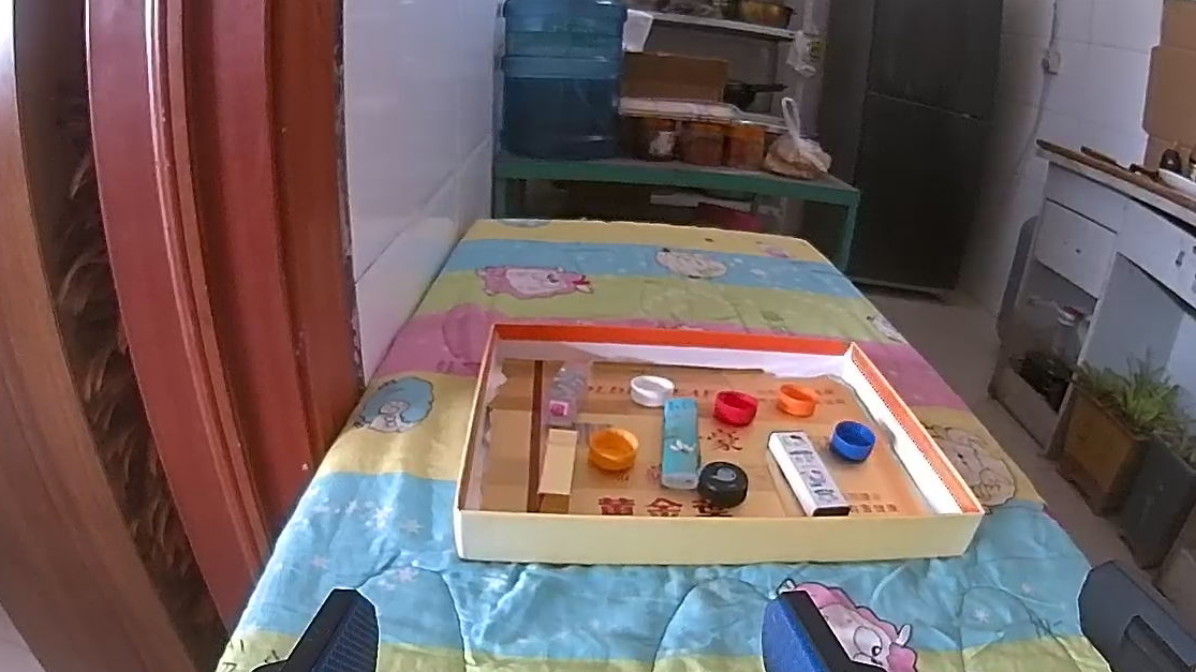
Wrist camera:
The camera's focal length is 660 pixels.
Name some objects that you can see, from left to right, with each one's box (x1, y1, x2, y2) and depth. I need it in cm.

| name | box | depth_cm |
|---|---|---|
| shallow cardboard box | [454, 323, 985, 565] | 32.7 |
| wooden block | [538, 428, 579, 513] | 39.0 |
| orange plastic ring | [588, 428, 639, 474] | 41.6 |
| white plastic ring | [630, 375, 676, 407] | 48.8 |
| black round cap | [697, 461, 749, 509] | 38.4 |
| red plastic ring | [713, 391, 758, 427] | 44.9 |
| white remote control | [769, 431, 851, 517] | 39.5 |
| orange plastic ring | [777, 385, 820, 417] | 47.1 |
| blue plastic ring | [830, 421, 876, 463] | 44.1 |

